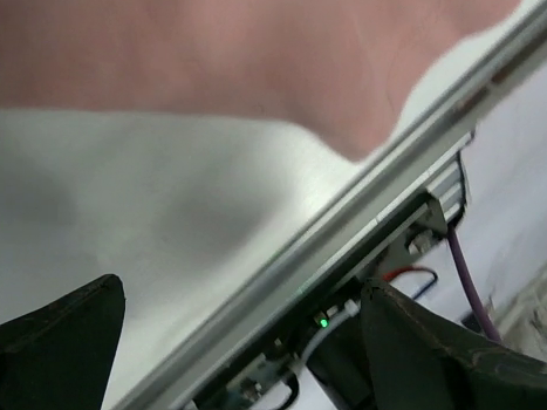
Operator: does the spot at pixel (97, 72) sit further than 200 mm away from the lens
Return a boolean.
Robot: false
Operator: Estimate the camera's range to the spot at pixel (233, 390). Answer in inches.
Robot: 12 in
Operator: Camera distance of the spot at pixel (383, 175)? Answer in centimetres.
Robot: 25 cm
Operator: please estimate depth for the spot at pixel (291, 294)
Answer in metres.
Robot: 0.27 m
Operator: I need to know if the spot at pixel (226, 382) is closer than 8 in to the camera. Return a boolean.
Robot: false
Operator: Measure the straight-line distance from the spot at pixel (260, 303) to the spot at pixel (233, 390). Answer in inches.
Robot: 3 in
